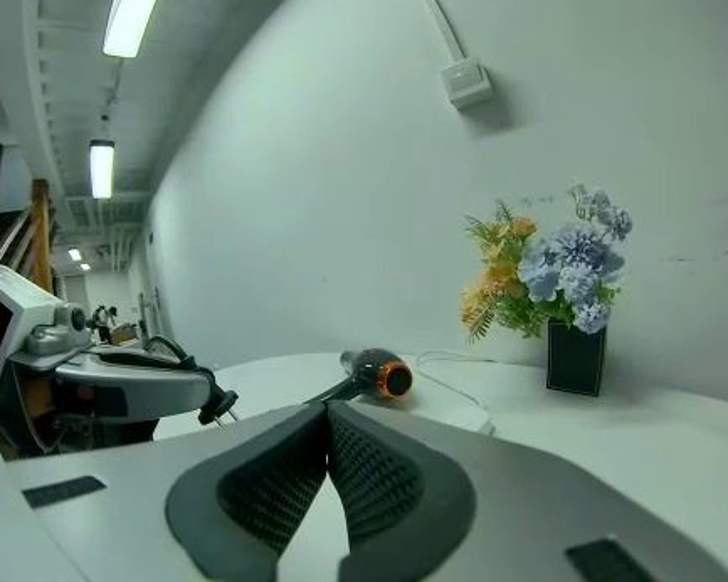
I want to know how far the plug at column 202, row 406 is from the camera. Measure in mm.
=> Roughly 151 mm from the viewpoint.
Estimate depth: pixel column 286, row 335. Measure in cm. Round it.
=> That's 106 cm.
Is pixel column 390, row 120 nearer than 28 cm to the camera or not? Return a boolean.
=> False
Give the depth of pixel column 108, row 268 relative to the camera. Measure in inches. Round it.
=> Depth: 125 in.
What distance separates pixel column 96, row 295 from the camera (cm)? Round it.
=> The depth is 292 cm.
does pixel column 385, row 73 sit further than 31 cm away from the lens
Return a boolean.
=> True
